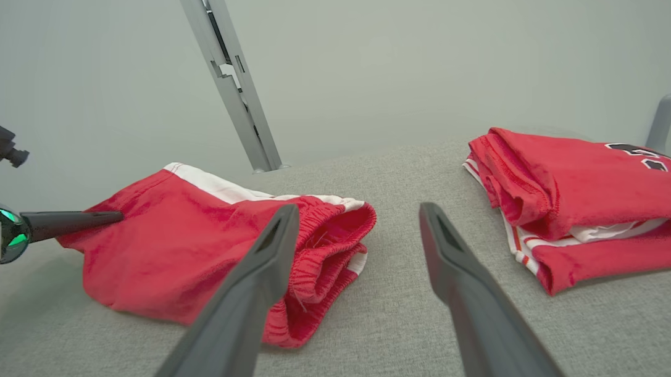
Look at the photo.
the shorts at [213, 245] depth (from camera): 0.25 meters
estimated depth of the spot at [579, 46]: 0.61 meters
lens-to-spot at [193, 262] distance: 0.25 meters
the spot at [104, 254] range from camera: 0.30 meters
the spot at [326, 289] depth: 0.20 meters
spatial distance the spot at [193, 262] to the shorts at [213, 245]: 0.02 meters
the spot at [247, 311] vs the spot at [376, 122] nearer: The spot at [247, 311]
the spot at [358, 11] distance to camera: 0.59 meters
